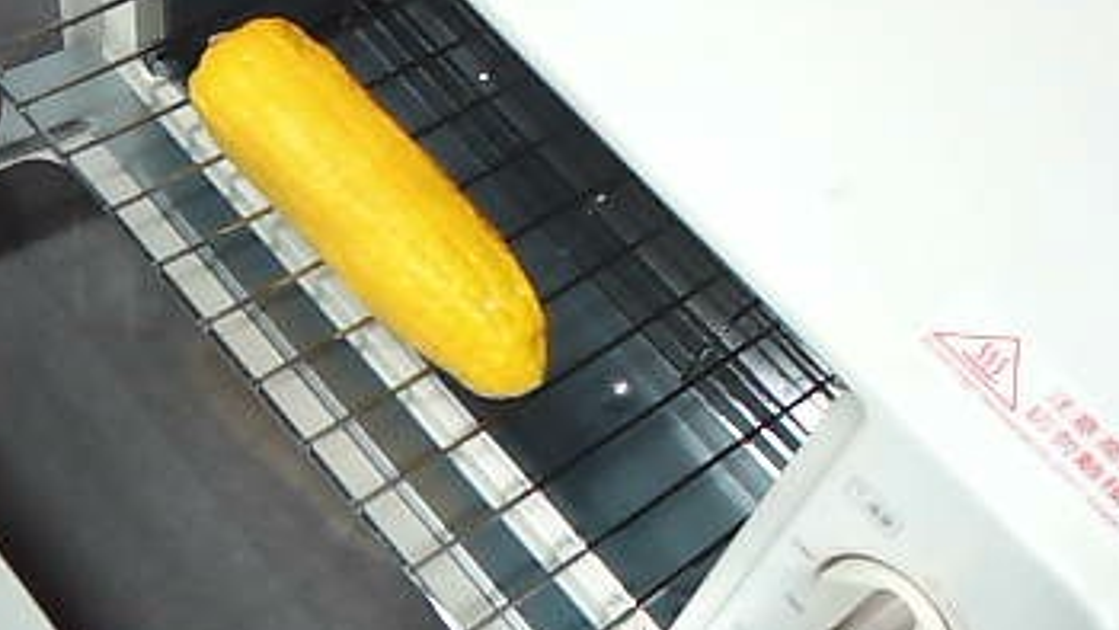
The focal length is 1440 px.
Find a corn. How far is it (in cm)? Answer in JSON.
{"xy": [366, 203], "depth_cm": 38.1}
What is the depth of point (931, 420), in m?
0.269
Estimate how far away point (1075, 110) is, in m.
0.315
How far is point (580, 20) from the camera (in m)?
0.302
